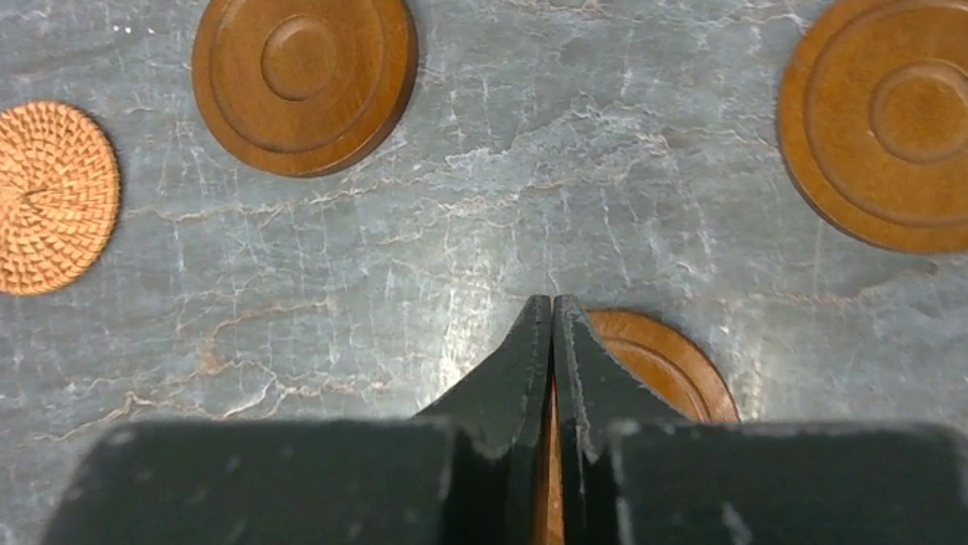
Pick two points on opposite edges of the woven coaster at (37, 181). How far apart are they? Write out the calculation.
Actual span ≈ 9.7 cm
Edge pixels: (33, 102), (33, 294)
Apparent span = 294 - 102 = 192 px
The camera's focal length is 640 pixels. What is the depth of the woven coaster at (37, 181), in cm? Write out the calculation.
Depth = focal length * actual span / apparent span = 640 * 9.7 / 192 = 32.3 cm
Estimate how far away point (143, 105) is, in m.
0.313
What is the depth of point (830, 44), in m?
0.248
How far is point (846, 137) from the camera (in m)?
0.247
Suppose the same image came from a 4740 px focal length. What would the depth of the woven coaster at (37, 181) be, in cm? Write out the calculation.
Depth = focal length * actual span / apparent span = 4740 * 9.7 / 192 = 239.5 cm
